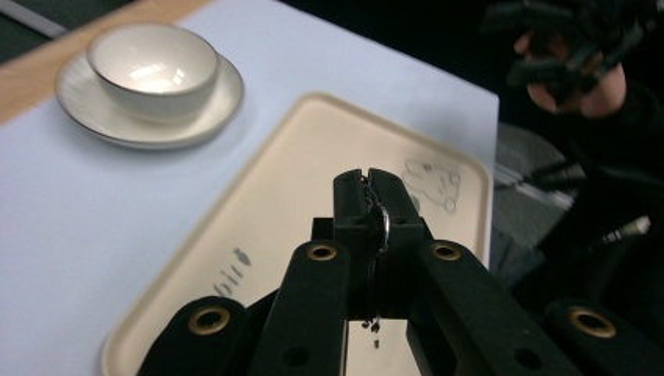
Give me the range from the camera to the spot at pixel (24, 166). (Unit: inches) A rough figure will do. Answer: 12
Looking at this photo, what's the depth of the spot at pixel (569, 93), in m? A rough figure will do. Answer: 0.36
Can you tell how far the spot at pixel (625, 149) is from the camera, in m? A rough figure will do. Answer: 0.41
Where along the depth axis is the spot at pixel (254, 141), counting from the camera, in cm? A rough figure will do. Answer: 39
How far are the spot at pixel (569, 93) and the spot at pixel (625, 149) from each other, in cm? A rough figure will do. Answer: 12
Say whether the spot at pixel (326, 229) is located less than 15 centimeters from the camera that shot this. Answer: Yes.
